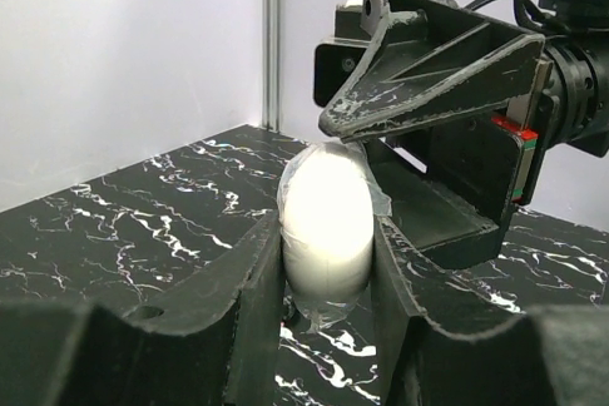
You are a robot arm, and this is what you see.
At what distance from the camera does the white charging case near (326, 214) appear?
12.2 cm.
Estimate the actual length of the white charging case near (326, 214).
4.8 cm.
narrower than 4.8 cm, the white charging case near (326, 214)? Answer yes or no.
Yes.
